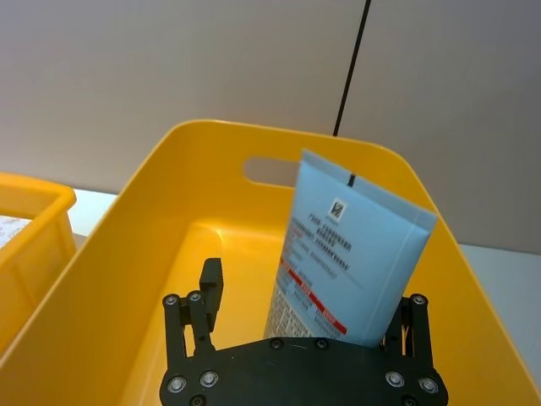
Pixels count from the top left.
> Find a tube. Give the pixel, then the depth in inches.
[347, 255], 4.8 in
